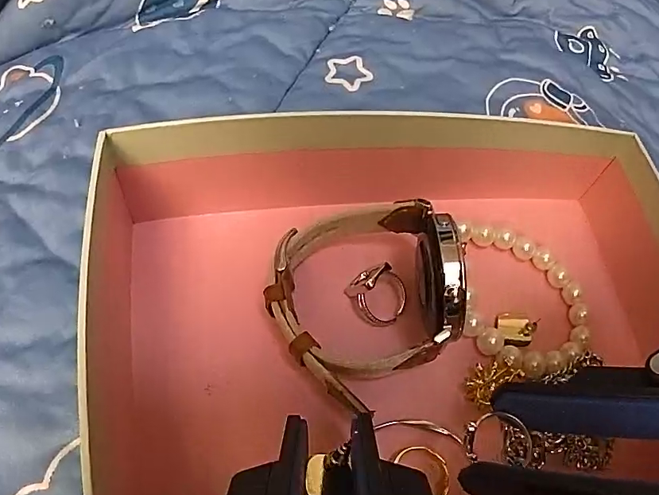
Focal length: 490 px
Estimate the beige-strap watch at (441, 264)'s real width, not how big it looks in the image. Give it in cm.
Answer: 6.2
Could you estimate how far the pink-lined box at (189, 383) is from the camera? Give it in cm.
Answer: 14.9
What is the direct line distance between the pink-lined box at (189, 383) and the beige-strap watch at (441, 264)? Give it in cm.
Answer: 8.5
